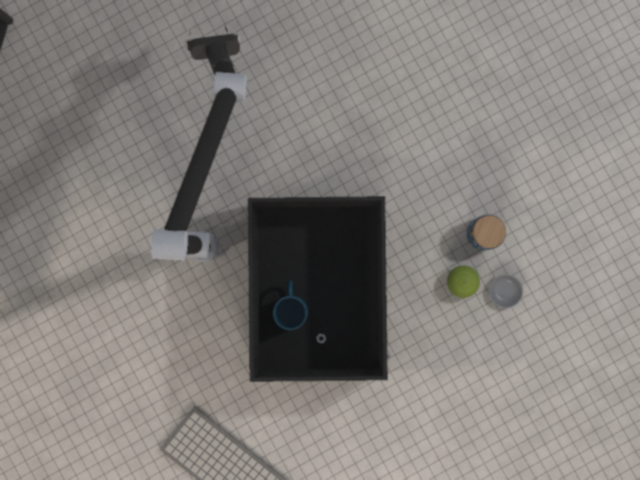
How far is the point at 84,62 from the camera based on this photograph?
107.43 inches

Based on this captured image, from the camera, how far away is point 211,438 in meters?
2.681

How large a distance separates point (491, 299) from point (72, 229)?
100.2 cm

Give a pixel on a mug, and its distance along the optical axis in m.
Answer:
[290,310], 2.699 m

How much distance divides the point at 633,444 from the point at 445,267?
60.5 cm

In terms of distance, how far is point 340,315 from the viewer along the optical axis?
8.863ft

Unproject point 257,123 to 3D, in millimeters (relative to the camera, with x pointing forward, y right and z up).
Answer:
(2721, -148, 277)

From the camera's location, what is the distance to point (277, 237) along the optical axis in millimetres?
2709

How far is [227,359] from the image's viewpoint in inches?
106.43

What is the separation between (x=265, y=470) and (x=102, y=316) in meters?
0.528

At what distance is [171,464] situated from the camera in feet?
8.848

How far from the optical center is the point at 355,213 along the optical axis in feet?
8.887

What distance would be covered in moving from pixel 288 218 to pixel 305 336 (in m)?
0.281

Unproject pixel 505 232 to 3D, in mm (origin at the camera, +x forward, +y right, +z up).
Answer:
(2596, 420, 17)

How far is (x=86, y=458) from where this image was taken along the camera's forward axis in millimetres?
2699
